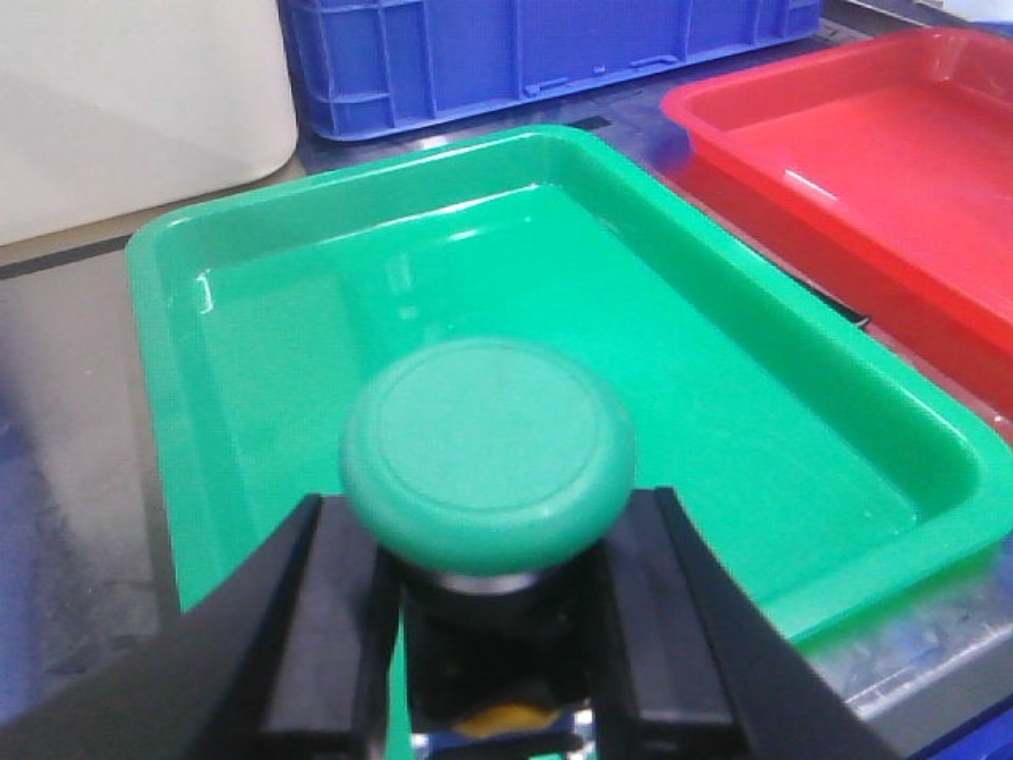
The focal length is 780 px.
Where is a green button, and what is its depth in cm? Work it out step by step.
Position in the image: (488, 452)
Opposite edges: (341, 457), (633, 457)
Size in the image = 633 - 341 = 292 px
Actual size ≈ 3.4 cm
Distance = focal length · actual size / size in the image = 780 · 3.4 / 292 = 9.1 cm
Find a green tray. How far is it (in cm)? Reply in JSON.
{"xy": [744, 309], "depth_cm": 34.0}
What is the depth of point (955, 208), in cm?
42.6
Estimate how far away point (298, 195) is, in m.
0.419
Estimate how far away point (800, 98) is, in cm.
52.1
